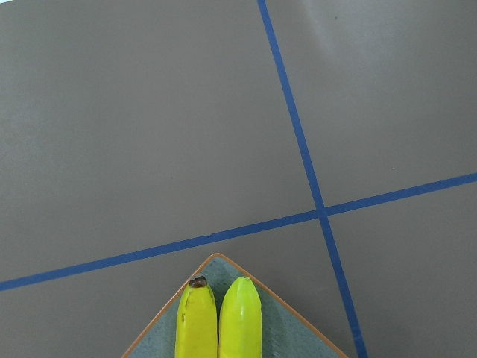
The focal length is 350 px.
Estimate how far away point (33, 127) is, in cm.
45.2
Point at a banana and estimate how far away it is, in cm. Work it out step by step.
Position in the image: (196, 330)
Endpoints: (177, 316), (216, 316)
Apparent size = 216 − 177 = 39 px
Physical size ≈ 3.6 cm
Depth = focal length × physical size / apparent size = 350 × 3.6 / 39 = 32.3 cm
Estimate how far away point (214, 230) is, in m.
0.408
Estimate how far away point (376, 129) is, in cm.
42.6
